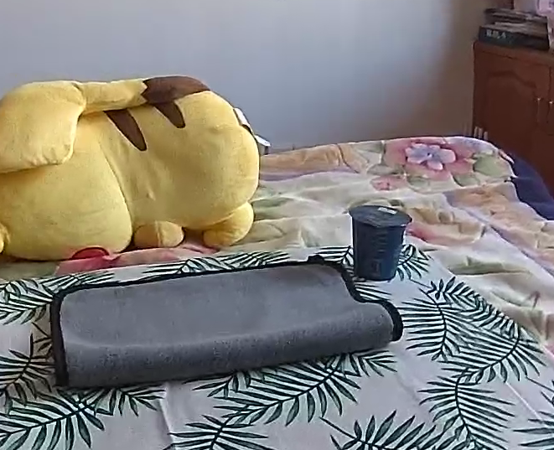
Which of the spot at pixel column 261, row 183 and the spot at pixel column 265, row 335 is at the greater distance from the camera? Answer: the spot at pixel column 261, row 183
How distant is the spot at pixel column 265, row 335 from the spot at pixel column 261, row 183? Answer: 22.0 in
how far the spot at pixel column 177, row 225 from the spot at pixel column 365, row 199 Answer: 13.3 in
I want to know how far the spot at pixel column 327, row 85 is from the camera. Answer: 73.6 in
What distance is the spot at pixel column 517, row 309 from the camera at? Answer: 25.7 in
